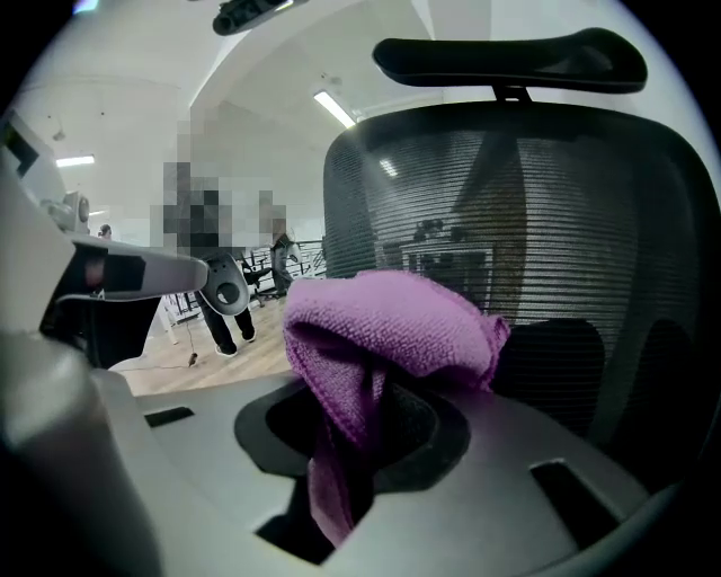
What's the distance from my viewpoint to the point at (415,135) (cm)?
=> 12.8
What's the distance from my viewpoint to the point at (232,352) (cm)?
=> 126.2
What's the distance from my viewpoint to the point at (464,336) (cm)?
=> 6.1
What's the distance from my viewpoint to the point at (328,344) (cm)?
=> 7.4
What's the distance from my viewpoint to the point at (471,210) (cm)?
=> 10.2
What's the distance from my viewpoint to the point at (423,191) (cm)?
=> 12.1
